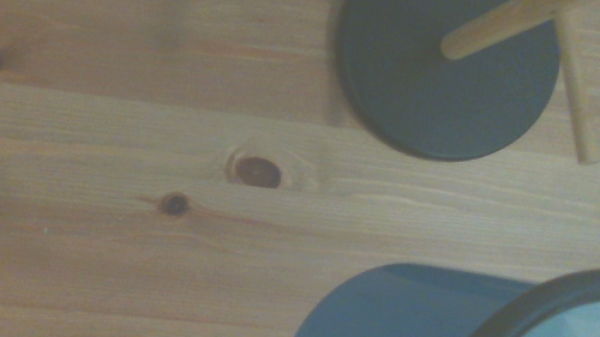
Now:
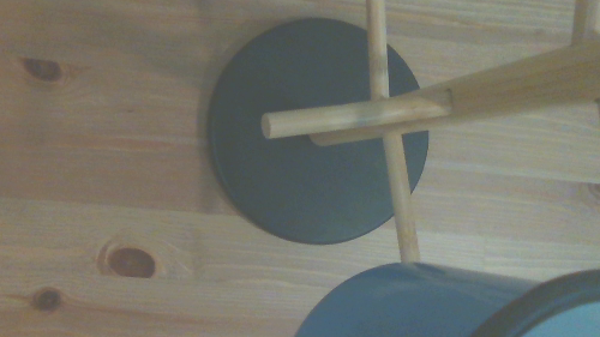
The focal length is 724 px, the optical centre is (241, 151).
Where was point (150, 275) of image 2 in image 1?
[276, 185]
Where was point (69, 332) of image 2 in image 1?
[195, 238]
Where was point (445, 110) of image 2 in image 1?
out of view
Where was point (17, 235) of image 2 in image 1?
[148, 138]
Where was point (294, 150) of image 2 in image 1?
[425, 64]
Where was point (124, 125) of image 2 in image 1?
[254, 34]
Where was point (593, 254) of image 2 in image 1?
out of view
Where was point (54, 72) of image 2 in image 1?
out of view
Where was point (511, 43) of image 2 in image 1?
out of view
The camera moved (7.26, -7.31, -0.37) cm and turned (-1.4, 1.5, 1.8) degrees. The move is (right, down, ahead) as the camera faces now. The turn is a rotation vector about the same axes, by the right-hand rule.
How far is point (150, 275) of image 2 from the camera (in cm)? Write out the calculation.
Match in image 1: (276, 185)
Lens distortion: small
Without the rotation = (276, 185) rotated by (1.4, -1.5, -1.8) degrees = (258, 166)
Disparity in y = 166 − 275 = -109 px
Pixels from centre = 166 − 151 = 15 px
Depth = (focal length × move down − pixels from centre × move ahead) / disparity = (724 × (-7.31) − 15 × (-0.37)) / (-109) = (-5292.44 − (-5.55)) / (-109) = -5286.89 / (-109) = 48.5 cm
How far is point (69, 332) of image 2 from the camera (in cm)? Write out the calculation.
Match in image 1: (195, 238)
Lens distortion: small
Without the rotation = (195, 238) rotated by (1.4, -1.5, -1.8) degrees = (179, 222)
Disparity in x = 179 − 69 = 110 px
Pixels from centre = 179 − 241 = -62 px
Depth = (focal length × move right − pixels from centre × move ahead) / disparity = (724 × 7.26 − (-62) × (-0.37)) / 110 = (5256.24 − 22.94) / 110 = 5233.3 / 110 = 47.6 cm
